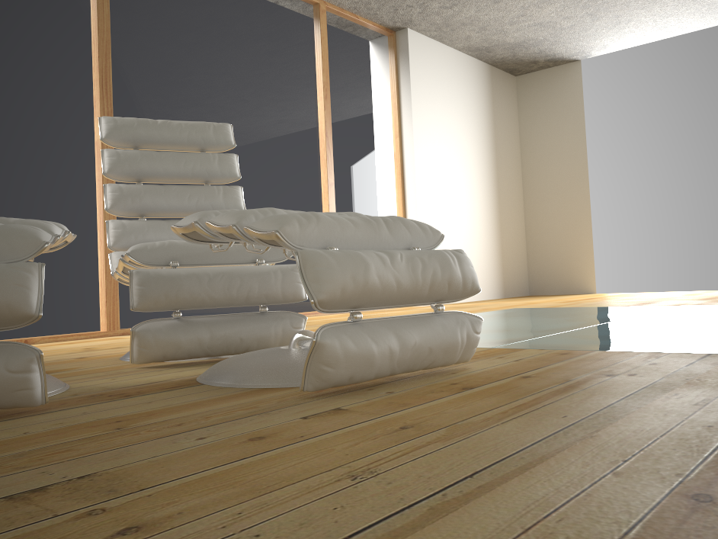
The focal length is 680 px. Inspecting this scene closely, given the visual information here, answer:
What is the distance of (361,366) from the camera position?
1.40 meters

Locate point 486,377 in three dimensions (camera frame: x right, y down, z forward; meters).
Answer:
(0.29, 0.24, 1.54)

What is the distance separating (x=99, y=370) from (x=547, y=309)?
309 cm

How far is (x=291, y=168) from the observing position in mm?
4893

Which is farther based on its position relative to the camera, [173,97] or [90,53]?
[173,97]

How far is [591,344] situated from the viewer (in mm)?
2118

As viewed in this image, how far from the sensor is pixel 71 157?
11.8 feet

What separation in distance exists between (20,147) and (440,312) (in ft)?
8.79

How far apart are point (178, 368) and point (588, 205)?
5905 millimetres

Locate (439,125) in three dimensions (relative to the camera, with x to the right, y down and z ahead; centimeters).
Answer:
(74, -133, 622)

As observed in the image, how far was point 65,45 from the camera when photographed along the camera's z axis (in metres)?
3.59

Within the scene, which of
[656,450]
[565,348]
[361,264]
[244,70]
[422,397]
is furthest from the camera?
[244,70]

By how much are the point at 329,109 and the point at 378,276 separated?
4000mm

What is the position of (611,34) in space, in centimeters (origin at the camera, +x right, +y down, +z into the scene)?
(238, -221, 635)

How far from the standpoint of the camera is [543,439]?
94 cm

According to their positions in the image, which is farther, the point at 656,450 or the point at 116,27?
the point at 116,27

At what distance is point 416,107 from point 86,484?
546cm

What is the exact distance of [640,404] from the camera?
115cm

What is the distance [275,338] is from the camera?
220 cm

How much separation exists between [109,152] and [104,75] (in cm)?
129

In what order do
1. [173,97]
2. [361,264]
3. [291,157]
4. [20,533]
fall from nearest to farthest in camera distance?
1. [20,533]
2. [361,264]
3. [173,97]
4. [291,157]

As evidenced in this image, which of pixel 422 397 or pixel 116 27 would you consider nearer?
pixel 422 397

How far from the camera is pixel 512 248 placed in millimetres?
7231
